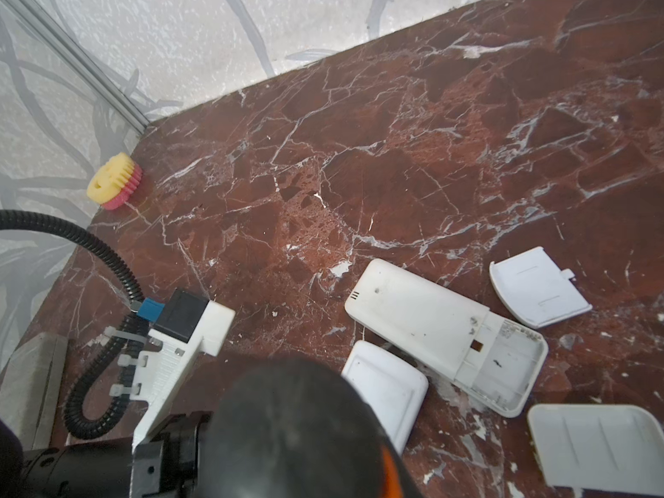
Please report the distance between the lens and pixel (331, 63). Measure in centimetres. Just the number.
46.6
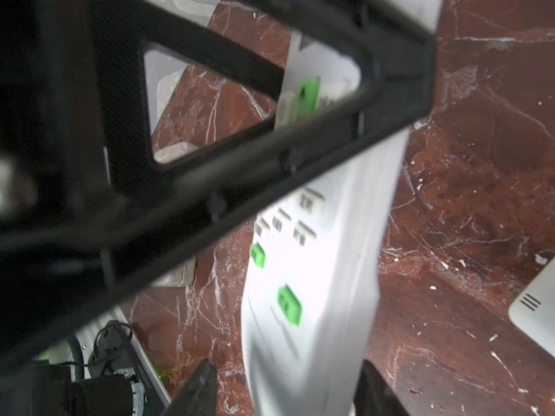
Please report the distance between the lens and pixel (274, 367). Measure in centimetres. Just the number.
8.5
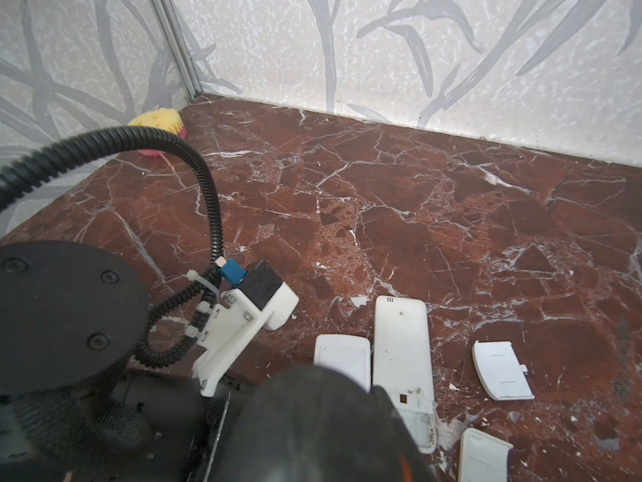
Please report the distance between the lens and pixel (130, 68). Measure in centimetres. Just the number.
59.5
